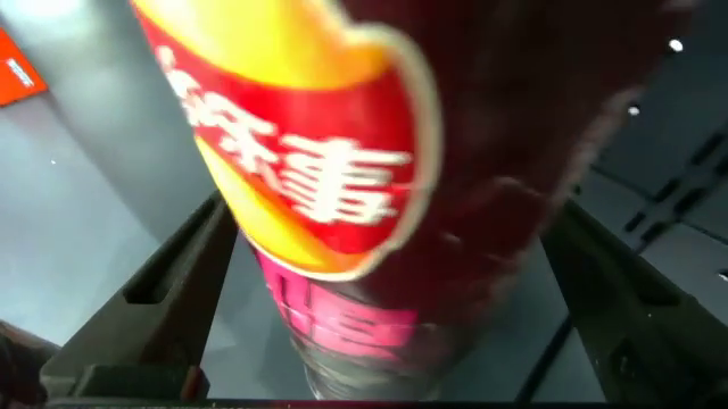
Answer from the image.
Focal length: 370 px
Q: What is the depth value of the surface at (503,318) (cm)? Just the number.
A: 17.3
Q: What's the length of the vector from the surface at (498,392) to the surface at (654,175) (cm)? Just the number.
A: 11.9
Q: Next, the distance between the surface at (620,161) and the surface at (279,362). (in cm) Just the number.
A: 18.9
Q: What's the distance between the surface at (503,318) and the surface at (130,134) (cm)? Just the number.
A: 29.9
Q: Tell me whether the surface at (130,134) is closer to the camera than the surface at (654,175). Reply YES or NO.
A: NO
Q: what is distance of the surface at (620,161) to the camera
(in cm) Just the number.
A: 17.2
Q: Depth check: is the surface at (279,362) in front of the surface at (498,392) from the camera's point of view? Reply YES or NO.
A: NO
